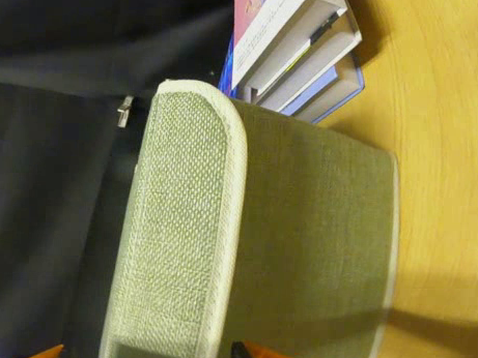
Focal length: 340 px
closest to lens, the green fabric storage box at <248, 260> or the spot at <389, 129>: green fabric storage box at <248, 260>
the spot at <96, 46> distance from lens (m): 0.824
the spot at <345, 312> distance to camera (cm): 18.0
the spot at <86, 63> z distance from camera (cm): 90.5
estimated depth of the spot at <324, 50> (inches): 9.9
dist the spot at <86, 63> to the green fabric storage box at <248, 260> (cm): 98.3
